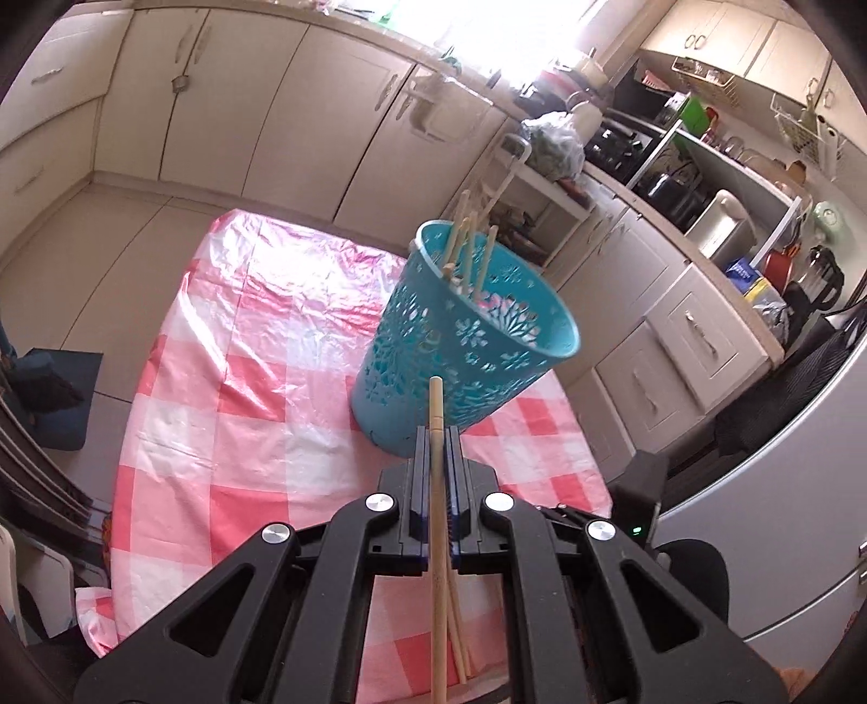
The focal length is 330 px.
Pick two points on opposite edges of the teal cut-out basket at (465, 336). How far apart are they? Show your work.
Physical size ≈ 18.5 cm
Edges: (351, 396), (528, 267)
Apparent size = √((528 − 351)² + (396 − 267)²) = 219 px
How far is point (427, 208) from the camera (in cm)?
118.0
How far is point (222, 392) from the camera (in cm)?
21.9
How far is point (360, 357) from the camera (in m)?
0.33
